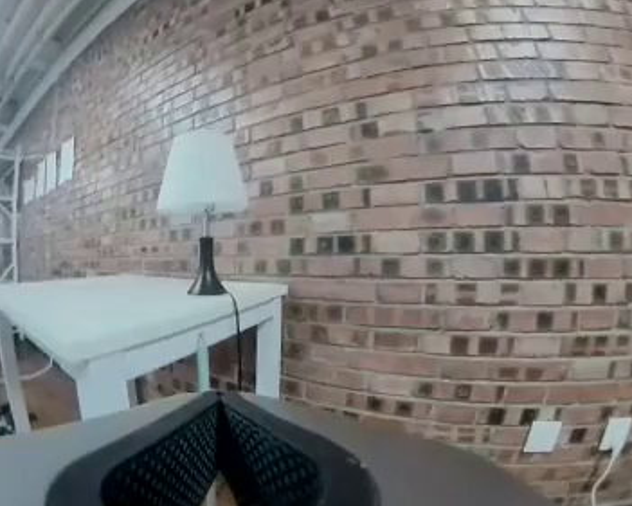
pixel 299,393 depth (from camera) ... 780 mm.
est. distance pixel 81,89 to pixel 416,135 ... 1943 mm.
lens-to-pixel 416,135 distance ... 685 mm.
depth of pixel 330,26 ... 731 mm.
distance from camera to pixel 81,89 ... 1166 mm.
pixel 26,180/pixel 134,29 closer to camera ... Pixel 134,29.
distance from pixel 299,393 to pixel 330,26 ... 1122 mm.
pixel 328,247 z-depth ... 757 mm.
